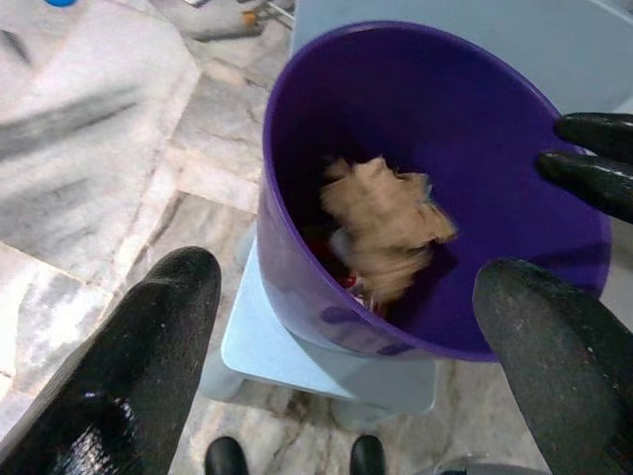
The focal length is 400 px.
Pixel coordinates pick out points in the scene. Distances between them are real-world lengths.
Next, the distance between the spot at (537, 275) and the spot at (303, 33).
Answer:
40.3 cm
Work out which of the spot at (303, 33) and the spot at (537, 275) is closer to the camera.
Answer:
The spot at (537, 275)
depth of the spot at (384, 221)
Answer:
40.4 cm
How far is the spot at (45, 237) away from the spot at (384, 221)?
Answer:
65.4 cm
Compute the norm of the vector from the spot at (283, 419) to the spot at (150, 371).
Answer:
72.6 cm
